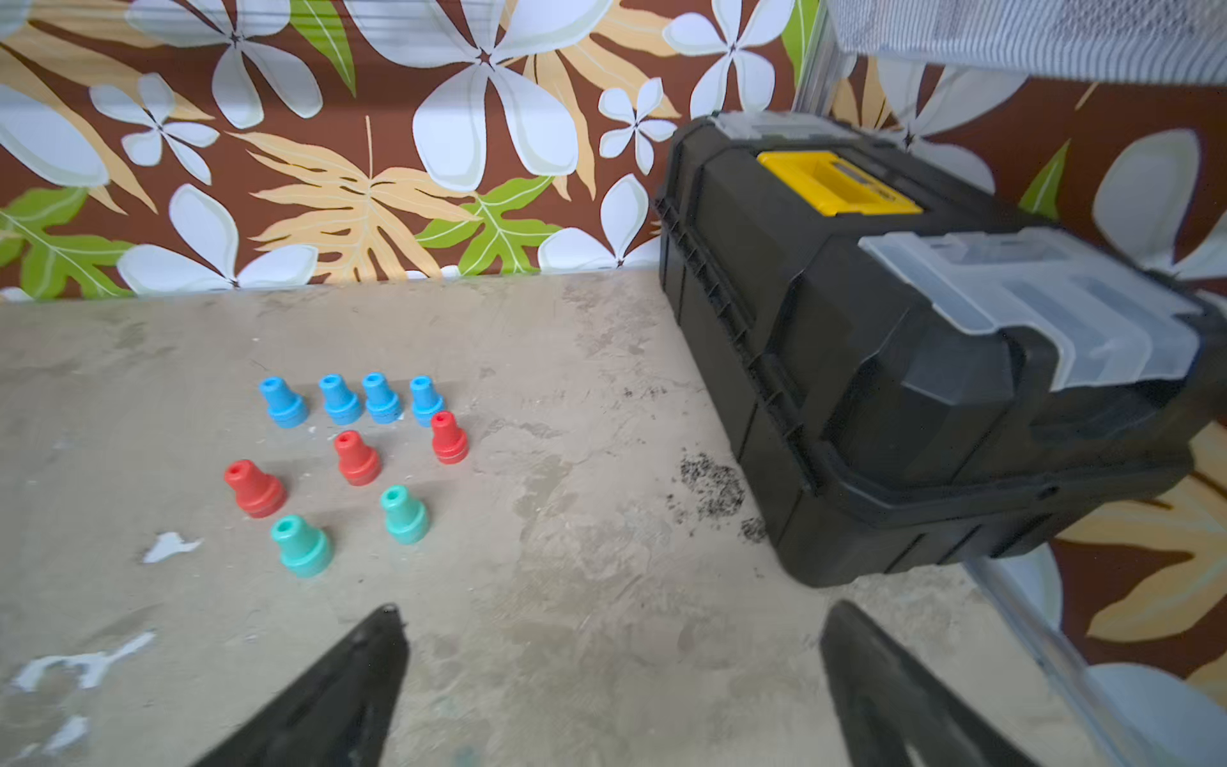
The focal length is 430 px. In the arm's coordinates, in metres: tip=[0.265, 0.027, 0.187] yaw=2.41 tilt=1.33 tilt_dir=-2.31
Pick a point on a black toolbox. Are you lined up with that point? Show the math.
Black toolbox: at (960, 379)
Going straight down, the gripper lands: below the image
Gap right in the image ≈ 0.143 m
Gap up in the image ≈ 0.097 m
Image right, in the arm's axes = (cos(yaw), sin(yaw)) = (cos(2.41), sin(2.41)) = (-0.744, 0.668)
Image up, in the arm's axes = (-sin(yaw), cos(yaw)) = (-0.668, -0.744)
Move = gap right × image right + gap up × image up = 0.143 × (-0.744, 0.668) + 0.097 × (-0.668, -0.744) = (-0.171, 0.023) m
Target = tip + move = (0.265, 0.027) + (-0.171, 0.023) = (0.094, 0.050) m
Distance to move = √((-0.171)² + 0.023²) = 0.173 m
Lined up (within 0.02 m)? 0.173 ≥ 0.02, so no
